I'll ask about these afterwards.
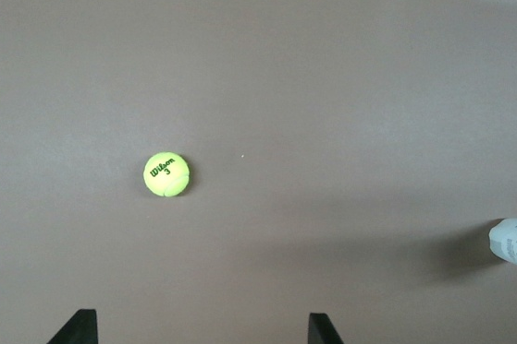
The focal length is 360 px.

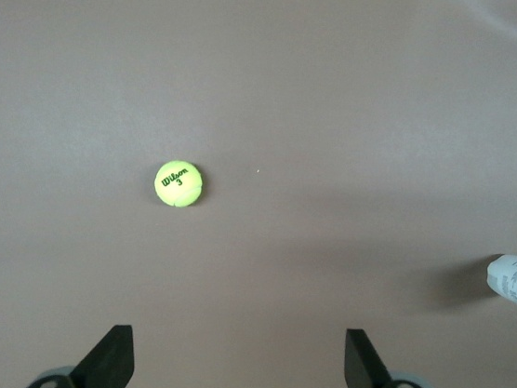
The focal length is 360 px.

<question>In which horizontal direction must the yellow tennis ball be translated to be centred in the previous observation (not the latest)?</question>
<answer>Right</answer>
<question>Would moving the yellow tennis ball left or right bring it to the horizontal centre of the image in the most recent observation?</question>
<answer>Right</answer>
